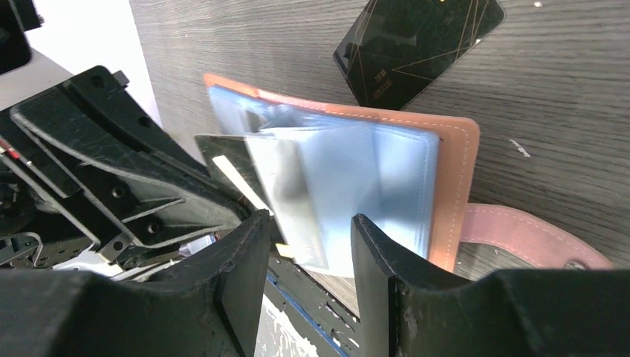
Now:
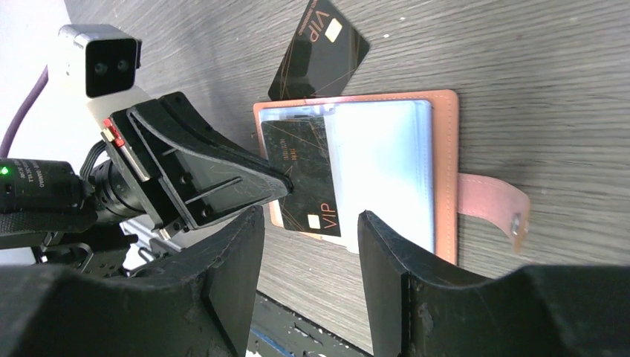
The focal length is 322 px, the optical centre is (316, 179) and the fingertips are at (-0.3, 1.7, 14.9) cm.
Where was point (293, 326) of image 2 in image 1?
[325, 304]
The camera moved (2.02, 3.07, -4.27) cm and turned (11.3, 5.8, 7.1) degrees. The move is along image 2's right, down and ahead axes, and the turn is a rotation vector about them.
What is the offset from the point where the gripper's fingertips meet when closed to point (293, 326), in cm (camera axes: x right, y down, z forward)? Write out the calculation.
In image 1: (325, 304)
Lens distortion: small
Corrected for the turn = (325, 304) rotated by (-11.3, -5.8, -7.1) degrees = (313, 384)
Parallax in y = 384 - 326 = 58 px
Pixels from centre = 384 - 179 = 205 px
Depth = (focal length * move down - pixels from centre * move ahead) / parallax = (322 * 3.07 - 205 * (-4.27)) / 58 = (988.54 - (-875.35)) / 58 = 1863.89 / 58 = 32.1 cm
Right of the camera = (x - centre x) * depth / focal length = (293 - 316) * 32.1 / 322 = -2.3 cm
Down from the camera = (y - centre y) * depth / focal length = (326 - 179) * 32.1 / 322 = 14.7 cm
From the fingertips = (right, down, depth) - fingertips = (-2.3, 14.7, 32.1) - (-0.3, 1.7, 14.9) = (-2.0, 13.0, 17.2) cm
Is that point where the fingertips would close? no
